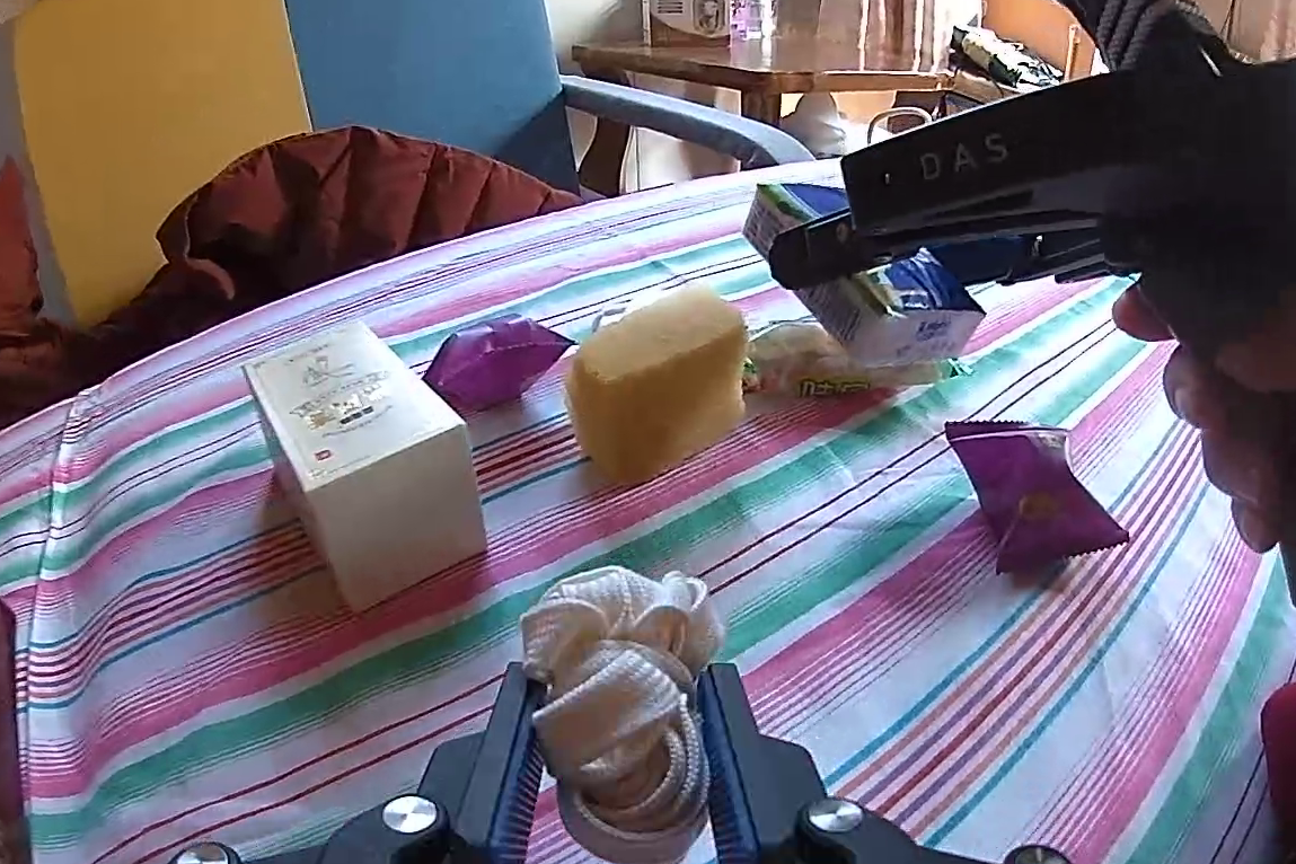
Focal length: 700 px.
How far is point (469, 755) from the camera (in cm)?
9.2
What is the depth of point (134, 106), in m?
0.597
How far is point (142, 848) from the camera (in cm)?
13.9
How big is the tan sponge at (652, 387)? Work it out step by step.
Real size ≈ 6.7 cm
Edge pixels: (574, 431), (745, 337)
Size in the image = √((745 - 574)² + (431 - 337)²) = 195 px
